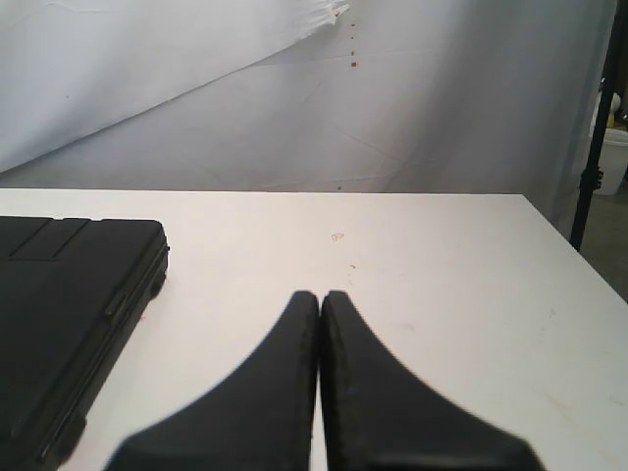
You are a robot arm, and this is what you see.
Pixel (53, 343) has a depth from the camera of 33 centimetres.
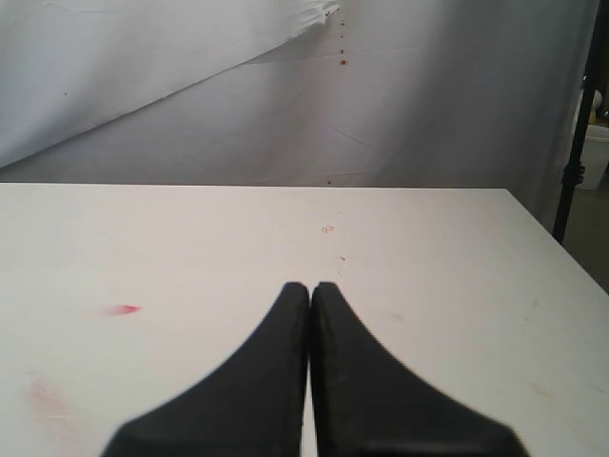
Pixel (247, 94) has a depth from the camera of 95 centimetres.
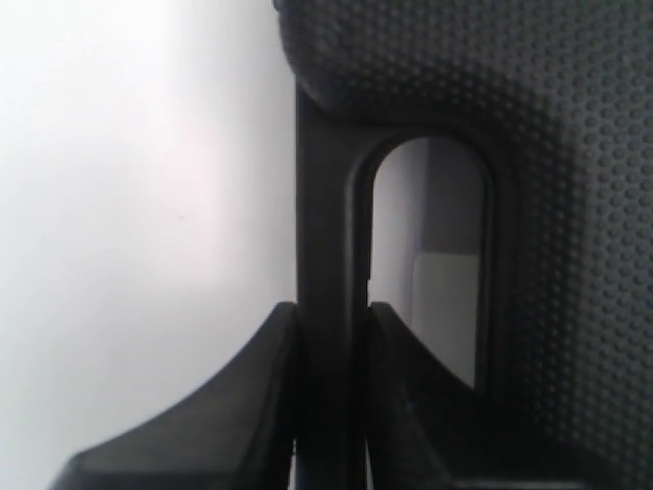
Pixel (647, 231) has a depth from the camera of 7 centimetres.
